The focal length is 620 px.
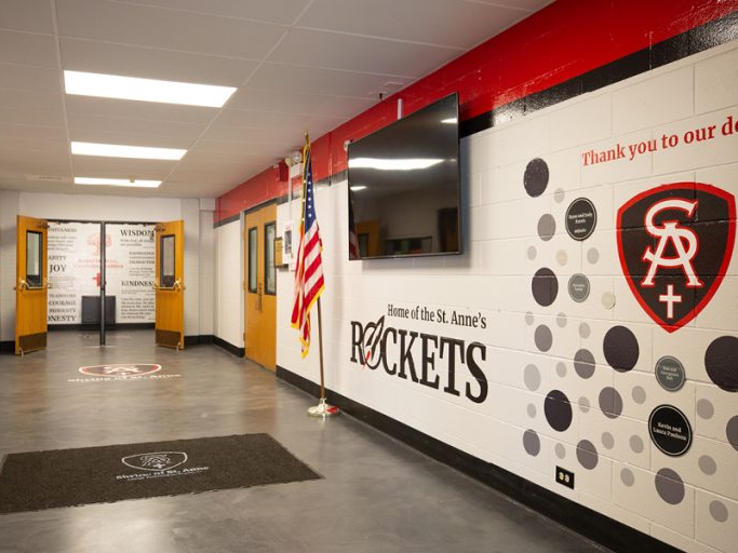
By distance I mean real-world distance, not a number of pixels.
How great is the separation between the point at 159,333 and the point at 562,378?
8.27m

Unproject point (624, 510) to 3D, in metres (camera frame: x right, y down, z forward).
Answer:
(1.10, 1.02, 2.80)

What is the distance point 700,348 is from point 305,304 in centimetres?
354

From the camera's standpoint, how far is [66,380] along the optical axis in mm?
6648

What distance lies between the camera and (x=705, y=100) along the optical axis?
8.08 feet

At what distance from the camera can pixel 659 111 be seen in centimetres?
264

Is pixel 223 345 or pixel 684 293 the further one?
pixel 223 345

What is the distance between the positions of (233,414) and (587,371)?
3.26 m

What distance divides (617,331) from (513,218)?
2.92 ft

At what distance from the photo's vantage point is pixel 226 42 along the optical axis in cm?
358

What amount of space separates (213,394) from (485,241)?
3.59m

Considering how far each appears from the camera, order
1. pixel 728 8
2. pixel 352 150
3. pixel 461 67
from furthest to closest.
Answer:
pixel 352 150 → pixel 461 67 → pixel 728 8

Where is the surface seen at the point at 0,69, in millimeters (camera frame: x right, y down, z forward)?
(-2430, -1366, 3883)

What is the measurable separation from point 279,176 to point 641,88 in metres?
4.88

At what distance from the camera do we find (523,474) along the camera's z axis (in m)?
3.38

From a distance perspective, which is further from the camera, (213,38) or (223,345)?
(223,345)

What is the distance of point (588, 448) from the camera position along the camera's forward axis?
9.81 ft

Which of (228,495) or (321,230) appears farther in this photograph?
(321,230)

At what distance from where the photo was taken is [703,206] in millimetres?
2457

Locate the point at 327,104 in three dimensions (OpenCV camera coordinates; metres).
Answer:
(-0.33, -1.37, 4.91)

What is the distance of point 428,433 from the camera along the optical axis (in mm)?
4236

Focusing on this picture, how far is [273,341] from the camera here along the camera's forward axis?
7610mm

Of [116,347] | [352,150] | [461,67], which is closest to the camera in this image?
[461,67]
